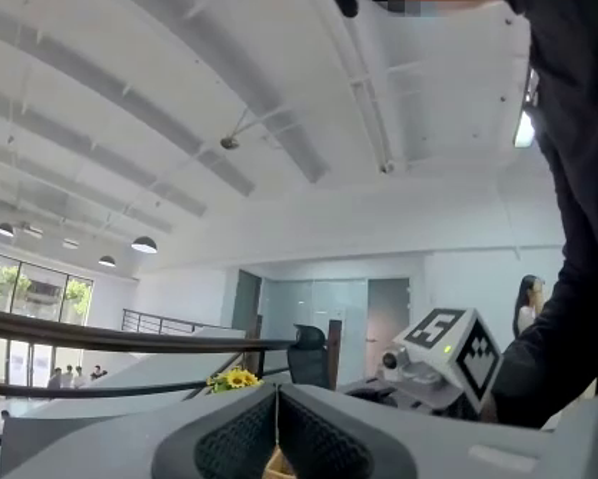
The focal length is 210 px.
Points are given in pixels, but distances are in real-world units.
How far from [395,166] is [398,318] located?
289.1cm

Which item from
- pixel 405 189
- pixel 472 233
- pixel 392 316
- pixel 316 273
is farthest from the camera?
pixel 316 273

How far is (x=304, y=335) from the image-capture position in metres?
1.38

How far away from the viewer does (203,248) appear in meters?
4.59

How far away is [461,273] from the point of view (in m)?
2.26

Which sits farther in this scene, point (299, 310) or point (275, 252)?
point (299, 310)

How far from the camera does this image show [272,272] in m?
5.05

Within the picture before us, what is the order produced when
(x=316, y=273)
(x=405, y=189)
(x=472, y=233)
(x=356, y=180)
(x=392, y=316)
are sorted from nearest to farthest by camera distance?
(x=472, y=233) → (x=405, y=189) → (x=356, y=180) → (x=392, y=316) → (x=316, y=273)

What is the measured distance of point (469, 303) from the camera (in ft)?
6.85

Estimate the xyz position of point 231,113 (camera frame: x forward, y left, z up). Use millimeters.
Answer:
(2732, 876, 1733)

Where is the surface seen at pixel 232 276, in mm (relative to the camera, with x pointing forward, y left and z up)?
(4469, 1437, -780)

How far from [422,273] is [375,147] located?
8.314 ft

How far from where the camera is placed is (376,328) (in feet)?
13.51

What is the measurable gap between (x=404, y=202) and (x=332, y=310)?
2.82 meters

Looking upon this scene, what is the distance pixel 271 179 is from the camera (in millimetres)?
3997

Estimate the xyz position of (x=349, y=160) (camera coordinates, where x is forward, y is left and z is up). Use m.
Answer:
(3.354, -0.788, 1.236)

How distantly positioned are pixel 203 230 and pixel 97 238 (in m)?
3.57

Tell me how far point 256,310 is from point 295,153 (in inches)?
146.52

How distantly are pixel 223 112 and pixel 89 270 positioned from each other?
5788mm

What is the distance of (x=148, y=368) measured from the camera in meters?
1.74

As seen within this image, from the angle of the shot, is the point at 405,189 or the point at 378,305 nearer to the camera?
the point at 405,189

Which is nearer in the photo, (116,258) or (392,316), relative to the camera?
(392,316)

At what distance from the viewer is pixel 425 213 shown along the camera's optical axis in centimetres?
273.8
